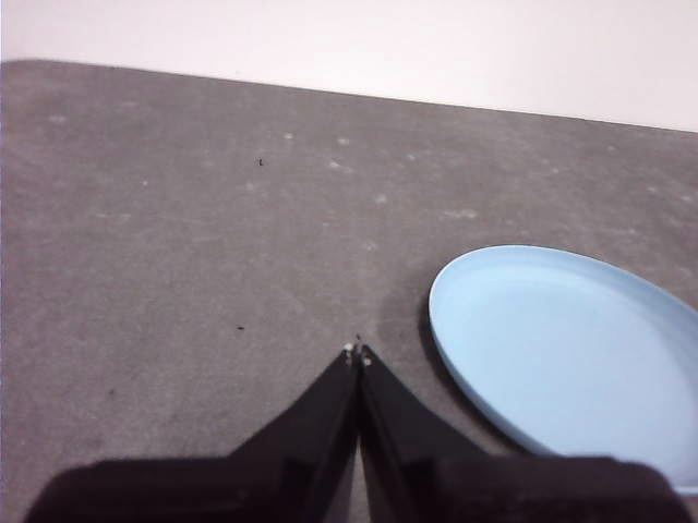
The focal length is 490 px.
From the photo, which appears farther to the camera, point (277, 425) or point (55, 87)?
point (55, 87)

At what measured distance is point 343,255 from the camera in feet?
1.252

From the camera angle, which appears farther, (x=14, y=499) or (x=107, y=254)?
(x=107, y=254)

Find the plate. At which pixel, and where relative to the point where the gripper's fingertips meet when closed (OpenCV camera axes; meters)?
(567, 354), offset (0.136, 0.033, 0.188)

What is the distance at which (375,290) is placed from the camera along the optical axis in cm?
35.2

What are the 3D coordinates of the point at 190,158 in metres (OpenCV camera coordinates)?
(-0.160, -0.100, 0.477)

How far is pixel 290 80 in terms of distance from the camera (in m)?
0.709

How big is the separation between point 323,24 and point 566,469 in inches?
27.98

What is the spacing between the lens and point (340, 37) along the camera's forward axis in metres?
0.684

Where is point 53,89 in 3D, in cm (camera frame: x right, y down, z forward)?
(-34.6, -19.7, 56.8)

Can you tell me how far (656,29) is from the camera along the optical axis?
0.717 meters

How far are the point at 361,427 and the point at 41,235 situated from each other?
1.057ft

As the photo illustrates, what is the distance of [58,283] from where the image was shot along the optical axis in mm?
308

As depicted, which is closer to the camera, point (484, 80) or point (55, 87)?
point (55, 87)

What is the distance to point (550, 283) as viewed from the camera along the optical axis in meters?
0.380

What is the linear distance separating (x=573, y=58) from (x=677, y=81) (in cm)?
18.4

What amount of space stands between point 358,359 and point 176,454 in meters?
0.148

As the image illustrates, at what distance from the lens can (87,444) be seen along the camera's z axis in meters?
0.225
